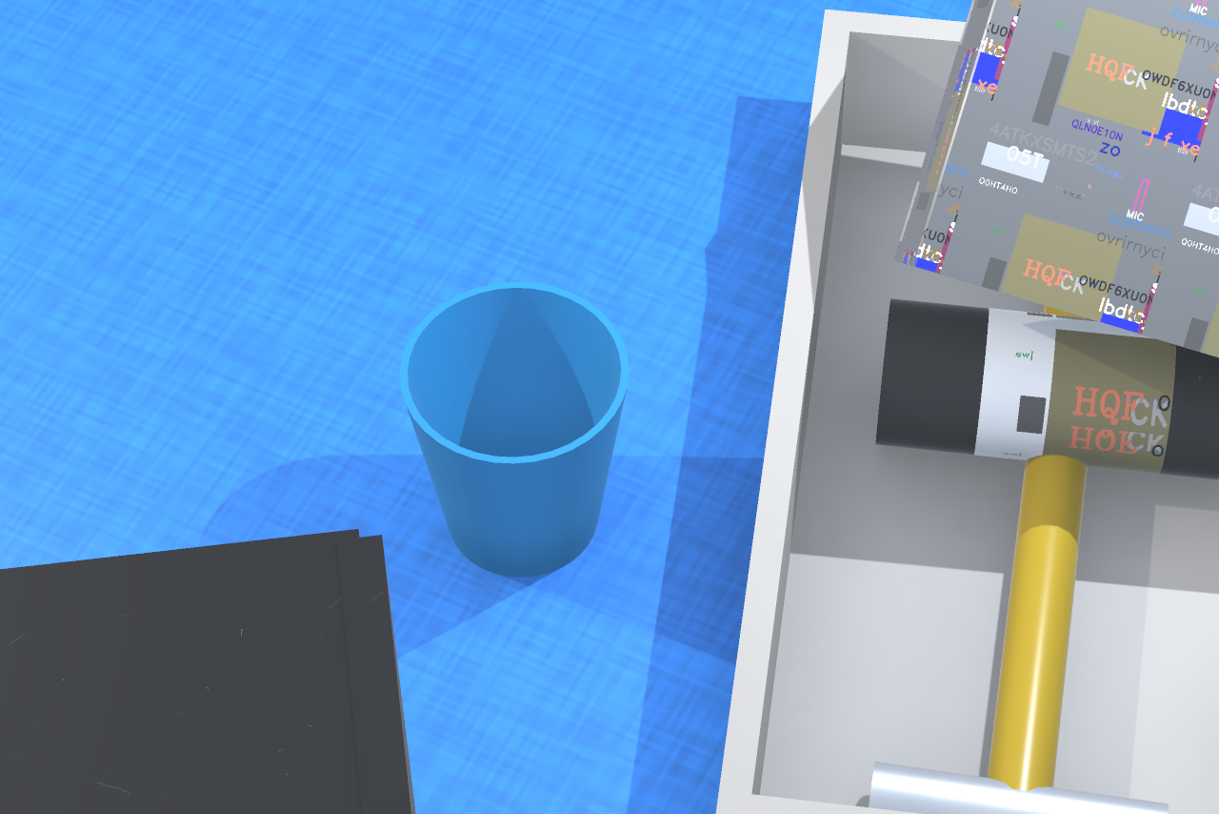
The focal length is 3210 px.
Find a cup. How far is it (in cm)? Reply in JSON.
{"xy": [517, 403], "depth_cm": 130.3}
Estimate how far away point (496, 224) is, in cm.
140.4
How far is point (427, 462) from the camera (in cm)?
125.3
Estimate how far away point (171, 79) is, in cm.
145.8
